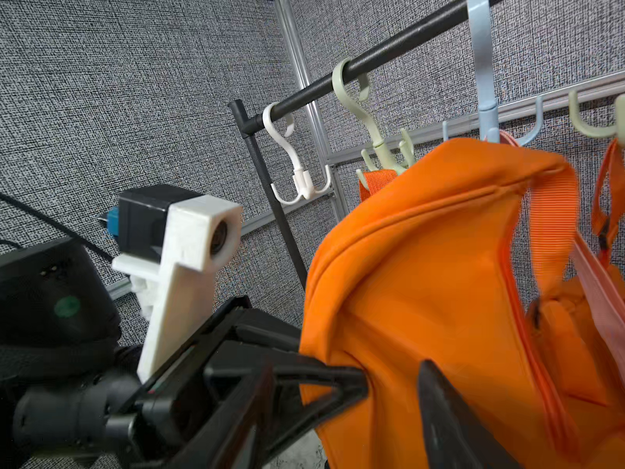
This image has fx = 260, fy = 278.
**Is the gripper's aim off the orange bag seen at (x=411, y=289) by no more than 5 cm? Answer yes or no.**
yes

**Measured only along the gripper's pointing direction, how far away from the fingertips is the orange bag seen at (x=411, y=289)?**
It's 1.8 in.

